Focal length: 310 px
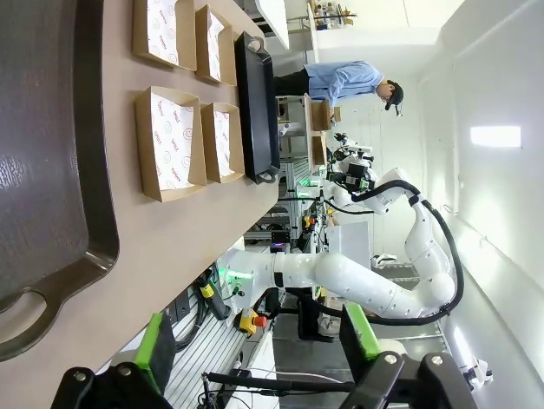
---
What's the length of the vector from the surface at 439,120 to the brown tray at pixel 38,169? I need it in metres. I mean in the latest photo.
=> 4.8 m.
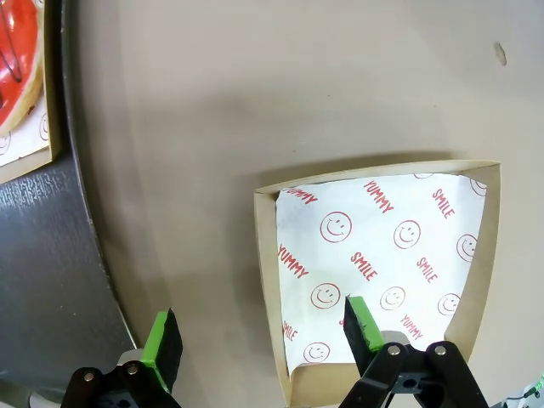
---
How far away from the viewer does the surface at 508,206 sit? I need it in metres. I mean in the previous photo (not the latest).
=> 2.4 m.
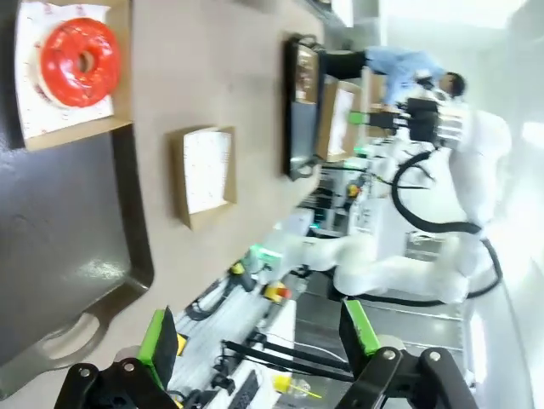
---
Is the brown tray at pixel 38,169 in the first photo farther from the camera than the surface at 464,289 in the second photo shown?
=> Yes.
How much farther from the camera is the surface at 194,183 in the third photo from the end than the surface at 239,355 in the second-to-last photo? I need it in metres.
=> 0.3 m.
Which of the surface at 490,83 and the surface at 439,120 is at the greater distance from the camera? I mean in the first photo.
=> The surface at 439,120.
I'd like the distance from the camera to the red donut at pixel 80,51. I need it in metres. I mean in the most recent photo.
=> 0.2 m.
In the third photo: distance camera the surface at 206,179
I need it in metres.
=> 0.5 m.
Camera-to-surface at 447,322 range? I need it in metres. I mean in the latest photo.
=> 3.7 m.
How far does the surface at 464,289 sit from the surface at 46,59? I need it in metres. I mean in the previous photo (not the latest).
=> 0.3 m.
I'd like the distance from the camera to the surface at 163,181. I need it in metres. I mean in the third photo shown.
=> 0.4 m.
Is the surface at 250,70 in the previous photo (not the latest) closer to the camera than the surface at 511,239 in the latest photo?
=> Yes.
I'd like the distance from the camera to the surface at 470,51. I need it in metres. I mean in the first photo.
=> 2.9 m.
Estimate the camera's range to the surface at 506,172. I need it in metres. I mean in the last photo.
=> 3.2 m.
